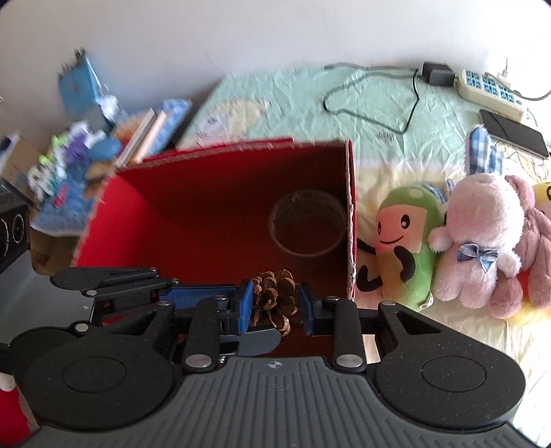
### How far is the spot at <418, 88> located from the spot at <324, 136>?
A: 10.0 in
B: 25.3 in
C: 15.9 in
A

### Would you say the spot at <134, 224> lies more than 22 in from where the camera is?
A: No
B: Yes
A

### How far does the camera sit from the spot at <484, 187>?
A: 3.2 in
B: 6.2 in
B

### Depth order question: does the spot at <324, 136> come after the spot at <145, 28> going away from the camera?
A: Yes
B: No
B

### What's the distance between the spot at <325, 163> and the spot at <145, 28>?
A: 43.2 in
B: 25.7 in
B

